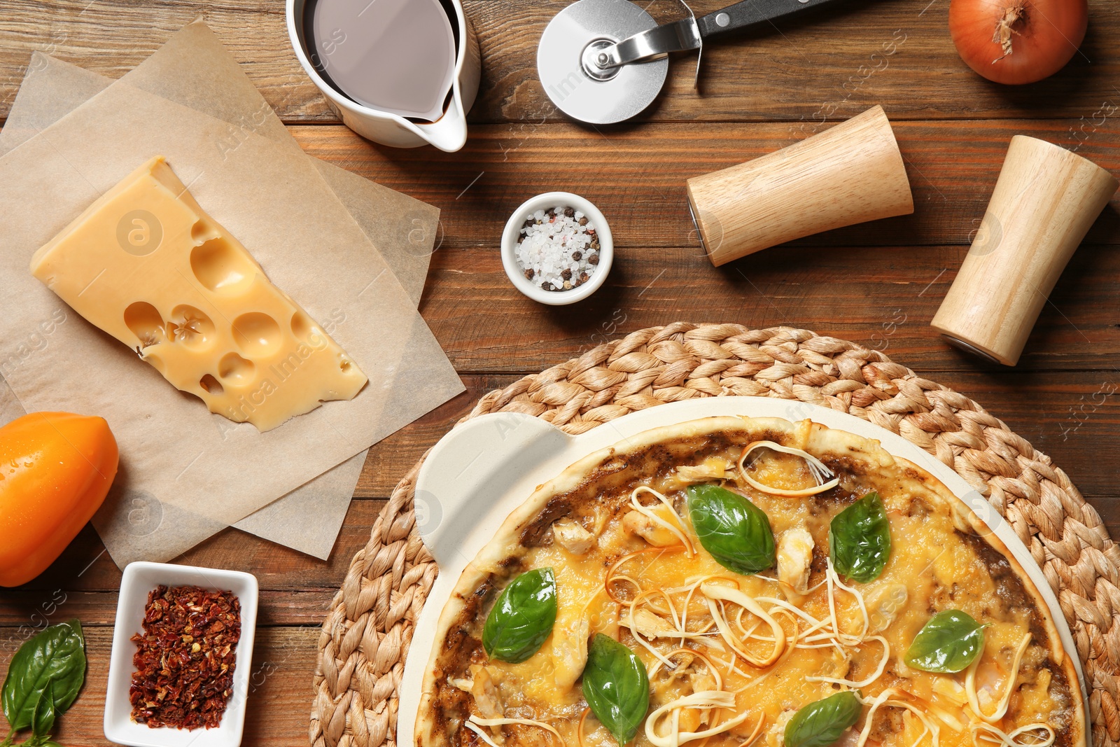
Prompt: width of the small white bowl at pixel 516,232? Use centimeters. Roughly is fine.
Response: 6cm

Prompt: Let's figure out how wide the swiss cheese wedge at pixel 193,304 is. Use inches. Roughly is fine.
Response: 3in

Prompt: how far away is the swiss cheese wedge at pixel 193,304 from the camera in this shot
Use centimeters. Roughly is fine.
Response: 52cm

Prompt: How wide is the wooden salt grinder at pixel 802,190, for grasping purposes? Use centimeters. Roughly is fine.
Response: 5cm

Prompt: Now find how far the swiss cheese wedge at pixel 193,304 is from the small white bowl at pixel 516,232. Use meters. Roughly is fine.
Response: 0.18m

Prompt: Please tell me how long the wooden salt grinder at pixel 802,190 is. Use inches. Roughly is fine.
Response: 4in

